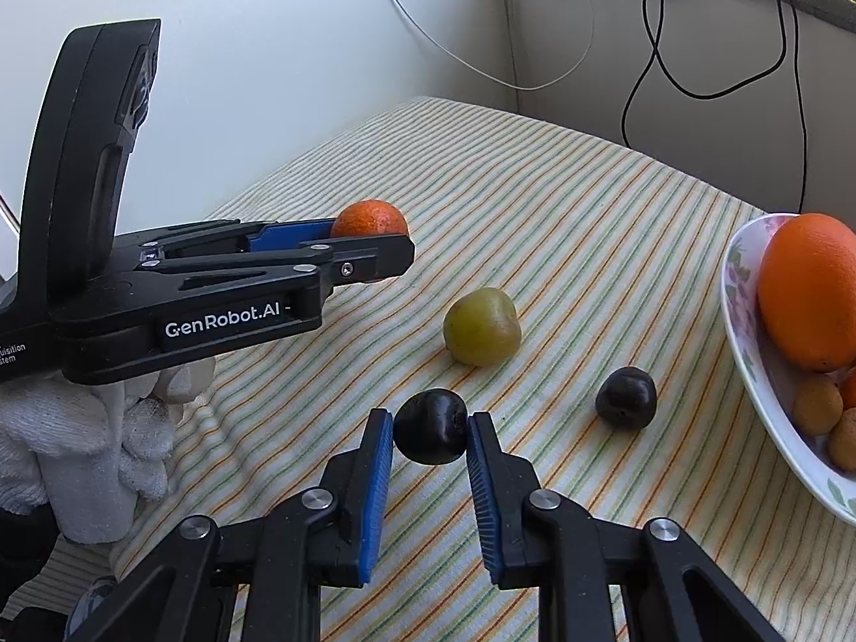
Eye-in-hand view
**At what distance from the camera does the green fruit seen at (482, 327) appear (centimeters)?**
16.1 centimeters

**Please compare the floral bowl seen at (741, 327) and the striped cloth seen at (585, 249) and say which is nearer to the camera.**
The floral bowl

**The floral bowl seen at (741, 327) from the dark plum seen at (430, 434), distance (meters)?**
0.133 meters

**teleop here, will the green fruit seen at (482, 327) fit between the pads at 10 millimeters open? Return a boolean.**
False

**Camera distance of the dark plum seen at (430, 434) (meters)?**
0.114 meters

